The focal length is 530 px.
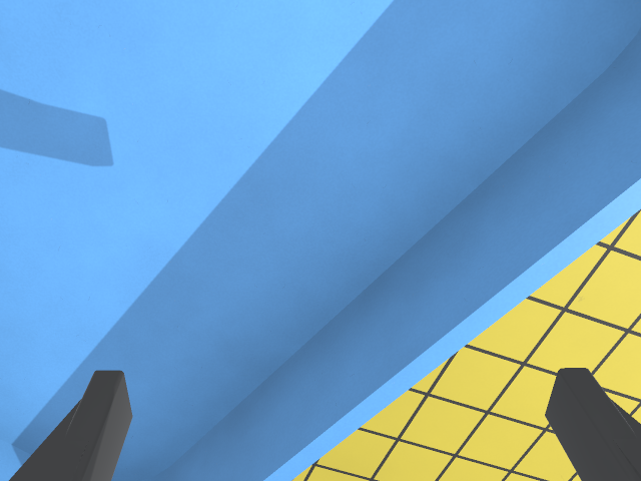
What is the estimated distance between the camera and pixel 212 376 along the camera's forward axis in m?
0.214

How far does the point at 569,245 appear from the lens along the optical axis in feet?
0.443

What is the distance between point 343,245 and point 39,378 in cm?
13.7

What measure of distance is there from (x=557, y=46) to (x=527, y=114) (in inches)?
0.81

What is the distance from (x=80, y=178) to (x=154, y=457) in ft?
0.441

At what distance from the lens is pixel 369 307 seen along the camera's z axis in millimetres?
187

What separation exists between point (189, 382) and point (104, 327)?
4.1cm

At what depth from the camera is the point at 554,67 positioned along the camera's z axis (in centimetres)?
16.3

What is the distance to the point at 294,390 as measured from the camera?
192 mm

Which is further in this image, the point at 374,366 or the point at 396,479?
the point at 396,479

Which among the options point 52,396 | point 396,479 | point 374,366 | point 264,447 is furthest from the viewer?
point 396,479

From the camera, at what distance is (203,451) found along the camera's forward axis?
8.67 inches

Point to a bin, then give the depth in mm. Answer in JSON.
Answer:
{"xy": [229, 208], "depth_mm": 180}

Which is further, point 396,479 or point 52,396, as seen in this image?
point 396,479

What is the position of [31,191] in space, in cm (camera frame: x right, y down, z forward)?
(-9.8, -1.6, 17.4)

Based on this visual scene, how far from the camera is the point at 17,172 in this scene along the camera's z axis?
17.0 cm

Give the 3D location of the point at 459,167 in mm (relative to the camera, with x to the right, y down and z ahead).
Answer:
(45, -24, 177)

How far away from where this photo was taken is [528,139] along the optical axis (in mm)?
173
